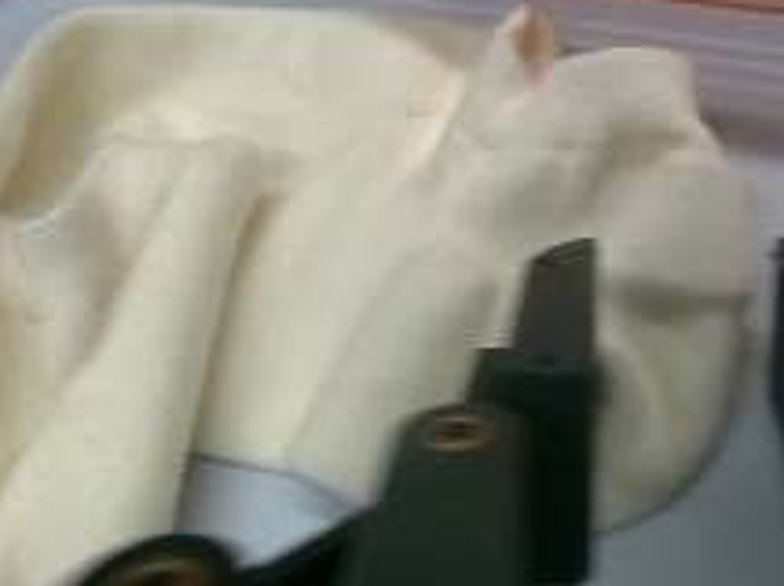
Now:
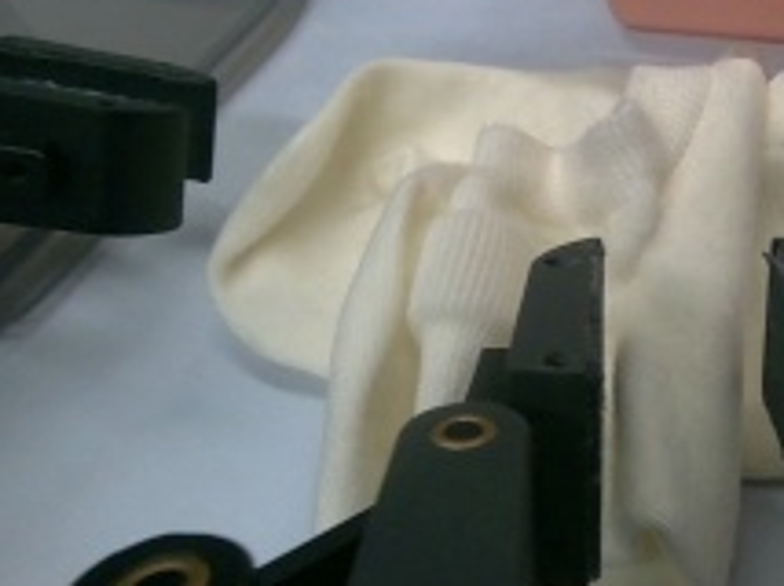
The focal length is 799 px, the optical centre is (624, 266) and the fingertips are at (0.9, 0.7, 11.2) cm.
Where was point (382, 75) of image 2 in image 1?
[98, 23]
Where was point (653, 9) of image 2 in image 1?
out of view
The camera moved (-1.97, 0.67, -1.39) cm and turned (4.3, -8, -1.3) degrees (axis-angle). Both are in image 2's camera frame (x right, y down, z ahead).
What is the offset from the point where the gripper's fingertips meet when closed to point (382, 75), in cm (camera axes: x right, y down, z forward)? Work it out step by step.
In image 1: (98, 23)
Lens distortion: small
With the camera's turn undone = (98, 23) rotated by (-4.3, 8, 1.3) degrees = (258, 93)
Parallax in x = 258 - 382 = -124 px
Pixels from centre = 258 - 624 = -366 px
Depth = (focal length · move right - pixels from centre · move ahead) / parallax = (799 · (-1.97) - (-366) · (-1.39)) / (-124) = (-1574.03 - 508.74) / (-124) = -2082.77 / (-124) = 16.8 cm
Right of the camera = (x - centre x) · depth / focal length = (382 - 624) · 16.8 / 799 = -5.1 cm
Down from the camera = (y - centre y) · depth / focal length = (75 - 266) · 16.8 / 799 = -4.0 cm
Offset = (right, down, depth) - fingertips = (-5.1, -4.0, 16.8) - (0.9, 0.7, 11.2) = (-6.0, -4.7, 5.6) cm
Between the fingers? no
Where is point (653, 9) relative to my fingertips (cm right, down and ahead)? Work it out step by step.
In image 1: out of view, so can't triangulate
Depth ≈ 18.2 cm
Right of the camera = (x - centre x) · depth / focal length = (653 - 624) · 18.2 / 799 = 0.7 cm
Down from the camera = (y - centre y) · depth / focal length = (9 - 266) · 18.2 / 799 = -5.9 cm
Offset = (right, down, depth) - fingertips = (0.7, -5.9, 18.2) - (0.9, 0.7, 11.2) = (-0.2, -6.6, 7.0) cm
Between the fingers? no
